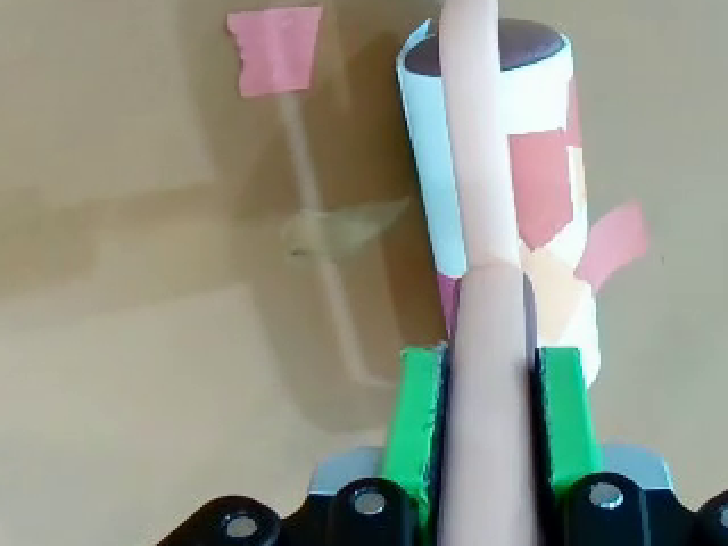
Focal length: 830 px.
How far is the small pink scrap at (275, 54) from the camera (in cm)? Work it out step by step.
True size ≈ 2.0 cm
Endpoints: (275, 7), (275, 94)
Size in pixels = 94 − 7 = 87 px
Distance = focal length × true size ÷ size in pixels = 830 × 2.0 ÷ 87 = 19.1 cm
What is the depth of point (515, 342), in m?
0.146
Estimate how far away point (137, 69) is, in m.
0.163
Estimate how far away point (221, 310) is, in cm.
18.9
